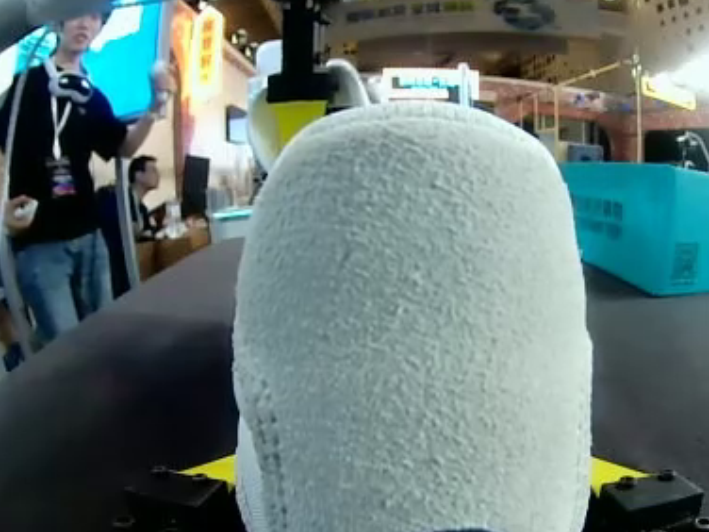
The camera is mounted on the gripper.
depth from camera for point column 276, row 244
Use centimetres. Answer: It's roughly 6.5 cm from the lens.
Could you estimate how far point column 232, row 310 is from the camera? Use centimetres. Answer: Around 38.8 cm.
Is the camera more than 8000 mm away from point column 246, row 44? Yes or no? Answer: No.
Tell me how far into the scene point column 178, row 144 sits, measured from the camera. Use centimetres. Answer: Point column 178, row 144 sits about 412.1 cm away.
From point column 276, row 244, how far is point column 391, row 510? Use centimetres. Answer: 4.5 cm
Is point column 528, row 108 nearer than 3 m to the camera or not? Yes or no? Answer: No.
